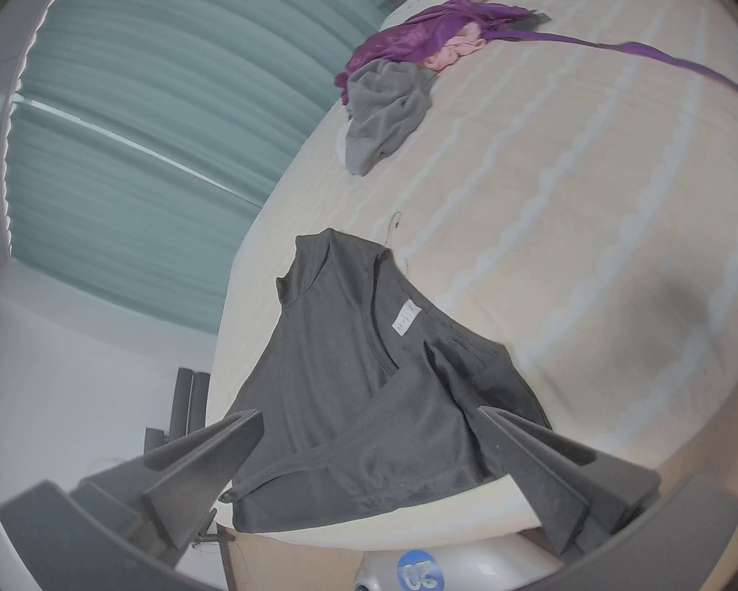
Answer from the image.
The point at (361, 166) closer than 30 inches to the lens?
yep

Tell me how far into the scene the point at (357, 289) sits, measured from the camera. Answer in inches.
11.1 inches

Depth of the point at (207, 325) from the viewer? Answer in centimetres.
224.2 centimetres

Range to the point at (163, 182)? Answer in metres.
1.171 metres

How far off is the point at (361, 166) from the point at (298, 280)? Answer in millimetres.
230 millimetres

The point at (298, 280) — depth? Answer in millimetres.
421 millimetres

